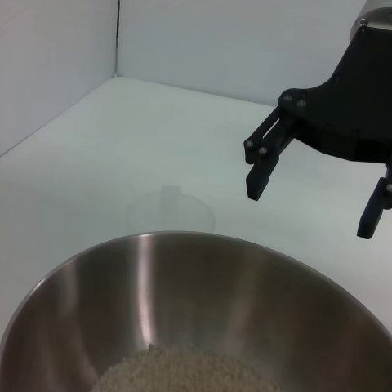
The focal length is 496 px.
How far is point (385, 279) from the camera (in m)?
0.454
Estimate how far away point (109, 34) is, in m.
0.783
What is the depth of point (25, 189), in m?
0.546
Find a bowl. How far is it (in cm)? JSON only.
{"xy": [202, 278], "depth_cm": 36.5}
